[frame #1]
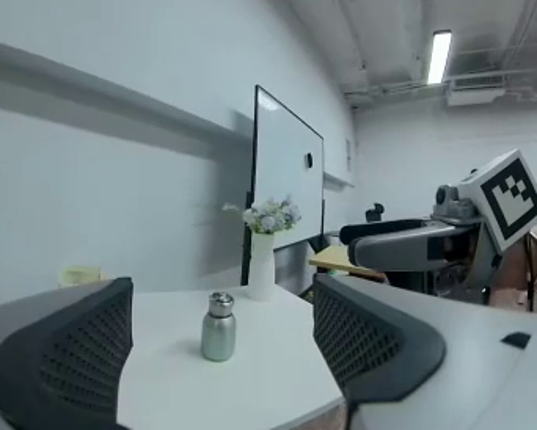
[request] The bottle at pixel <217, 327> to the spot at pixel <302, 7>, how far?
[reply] 2993 mm.
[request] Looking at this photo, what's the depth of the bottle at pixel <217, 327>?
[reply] 515 mm.
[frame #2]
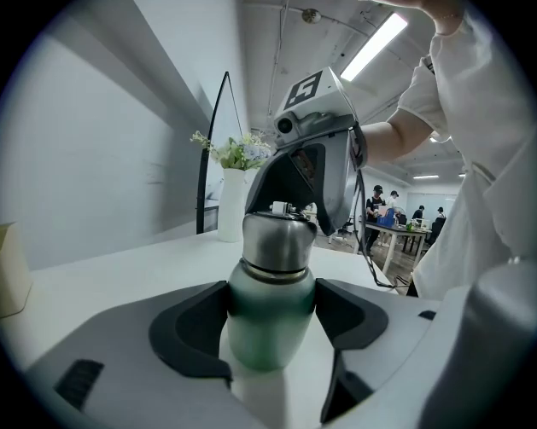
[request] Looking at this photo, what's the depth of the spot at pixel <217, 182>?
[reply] 817 mm.
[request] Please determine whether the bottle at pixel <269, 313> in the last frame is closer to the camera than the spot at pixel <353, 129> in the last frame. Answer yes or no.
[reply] Yes.
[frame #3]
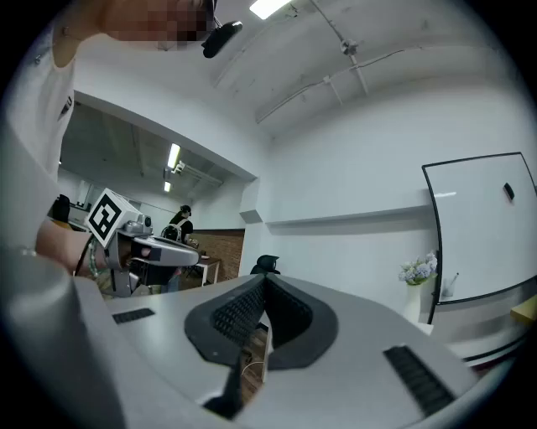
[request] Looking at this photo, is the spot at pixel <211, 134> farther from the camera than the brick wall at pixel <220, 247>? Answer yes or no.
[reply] No.
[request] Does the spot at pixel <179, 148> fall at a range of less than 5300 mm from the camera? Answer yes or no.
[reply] Yes.
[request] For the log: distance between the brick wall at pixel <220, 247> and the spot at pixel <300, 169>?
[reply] 2648 mm.
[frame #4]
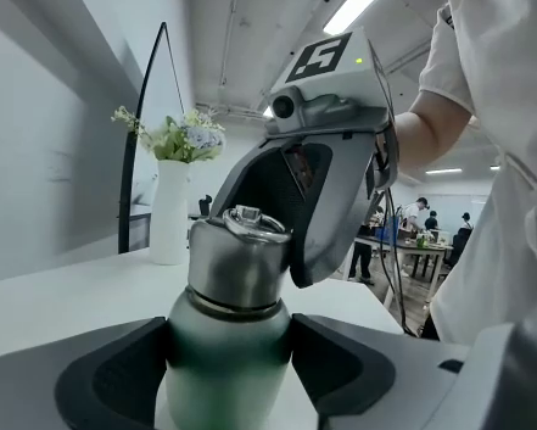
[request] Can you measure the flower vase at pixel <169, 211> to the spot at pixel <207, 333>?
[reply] 368 mm.
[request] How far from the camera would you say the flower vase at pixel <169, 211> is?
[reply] 375 mm.
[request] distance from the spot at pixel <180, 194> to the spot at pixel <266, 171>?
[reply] 307 mm.
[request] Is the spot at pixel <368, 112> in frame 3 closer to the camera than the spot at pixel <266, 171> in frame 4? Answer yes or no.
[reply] No.
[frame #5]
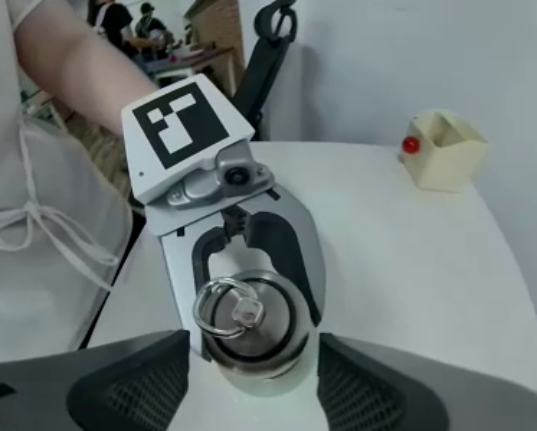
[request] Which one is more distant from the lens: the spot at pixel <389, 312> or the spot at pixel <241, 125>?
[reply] The spot at pixel <389, 312>.
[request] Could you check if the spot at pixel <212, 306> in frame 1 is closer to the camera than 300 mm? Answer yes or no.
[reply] No.
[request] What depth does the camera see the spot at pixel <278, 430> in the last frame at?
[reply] 151 mm.
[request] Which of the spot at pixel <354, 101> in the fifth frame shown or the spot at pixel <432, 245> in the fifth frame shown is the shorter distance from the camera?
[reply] The spot at pixel <432, 245> in the fifth frame shown.
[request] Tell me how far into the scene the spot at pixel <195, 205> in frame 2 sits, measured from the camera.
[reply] 1174 mm.
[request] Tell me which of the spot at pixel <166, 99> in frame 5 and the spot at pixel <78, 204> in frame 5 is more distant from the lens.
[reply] The spot at pixel <78, 204> in frame 5.
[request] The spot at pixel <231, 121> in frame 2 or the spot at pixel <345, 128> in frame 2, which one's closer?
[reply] The spot at pixel <345, 128> in frame 2.
